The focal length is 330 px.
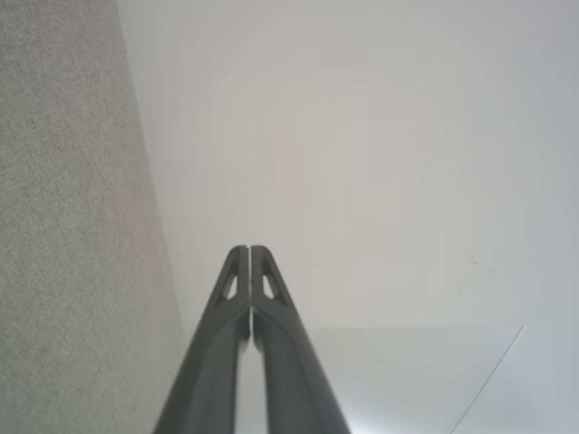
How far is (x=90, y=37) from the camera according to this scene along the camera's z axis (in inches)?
8.07

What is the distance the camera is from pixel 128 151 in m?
0.267

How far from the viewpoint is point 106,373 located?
23.1cm

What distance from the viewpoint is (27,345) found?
0.154 metres

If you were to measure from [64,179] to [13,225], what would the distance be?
4.6 cm

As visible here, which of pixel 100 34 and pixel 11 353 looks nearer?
pixel 11 353

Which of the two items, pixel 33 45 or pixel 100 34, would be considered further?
pixel 100 34

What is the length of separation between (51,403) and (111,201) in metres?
0.136

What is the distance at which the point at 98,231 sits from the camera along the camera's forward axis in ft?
0.709

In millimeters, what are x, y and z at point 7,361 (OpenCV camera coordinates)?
(-136, 71, 141)

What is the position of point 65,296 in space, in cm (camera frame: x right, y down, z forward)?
(-13.5, 4.9, 18.2)

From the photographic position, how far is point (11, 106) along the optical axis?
137 millimetres

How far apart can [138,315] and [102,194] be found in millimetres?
125

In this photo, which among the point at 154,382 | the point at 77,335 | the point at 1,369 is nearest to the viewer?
the point at 1,369

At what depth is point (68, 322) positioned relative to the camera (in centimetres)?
18.5

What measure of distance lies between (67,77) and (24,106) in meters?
0.044

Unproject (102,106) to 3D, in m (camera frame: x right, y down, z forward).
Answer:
(-0.140, -0.082, 0.223)

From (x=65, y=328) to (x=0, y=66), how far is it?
14.8 centimetres

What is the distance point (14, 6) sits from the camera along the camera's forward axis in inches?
5.35

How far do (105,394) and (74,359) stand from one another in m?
0.057

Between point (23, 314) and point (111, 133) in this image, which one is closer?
point (23, 314)

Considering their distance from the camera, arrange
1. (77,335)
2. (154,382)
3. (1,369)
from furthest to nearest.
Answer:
(154,382) → (77,335) → (1,369)

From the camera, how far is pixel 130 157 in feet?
0.898
